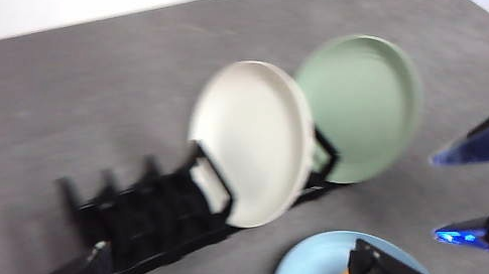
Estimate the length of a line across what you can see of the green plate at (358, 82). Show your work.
Real size ~ 18.6 cm
Edge pixels: (344, 38), (384, 167)
Apparent size = sqrt((384 - 344)**2 + (167 - 38)**2) = 135 px
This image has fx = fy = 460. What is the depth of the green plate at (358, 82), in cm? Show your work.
Distance = focal length * real size / apparent size = 460 * 18.6 / 135 = 63.4 cm
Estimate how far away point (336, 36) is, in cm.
87.8
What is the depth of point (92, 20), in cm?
84.1
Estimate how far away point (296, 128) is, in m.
0.506
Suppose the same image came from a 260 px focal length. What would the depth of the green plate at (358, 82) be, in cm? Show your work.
Distance = focal length * real size / apparent size = 260 * 18.6 / 135 = 35.8 cm
